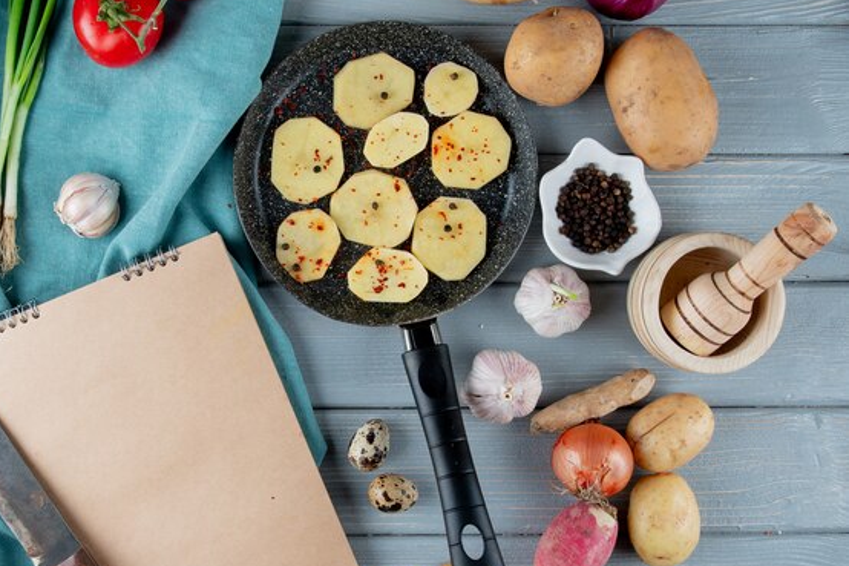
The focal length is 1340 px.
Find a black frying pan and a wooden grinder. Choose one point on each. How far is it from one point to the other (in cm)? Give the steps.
Black frying pan: at (437, 298), depth ≈ 97.9 cm
Wooden grinder: at (744, 283), depth ≈ 90.0 cm
Difference in the image plane ≈ 20.2 cm
Depth difference = 97.9 - 90.0 = 7.9 cm
Straight-line distance = √(difference in the image plane² + depth difference²) = √(20.2² + 7.9²) = 21.7 cm
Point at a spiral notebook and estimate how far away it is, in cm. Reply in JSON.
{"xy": [170, 460], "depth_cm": 95.8}
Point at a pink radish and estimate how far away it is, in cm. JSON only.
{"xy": [567, 556], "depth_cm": 94.1}
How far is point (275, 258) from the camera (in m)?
0.968
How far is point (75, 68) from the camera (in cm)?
97.5
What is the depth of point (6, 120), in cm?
96.4
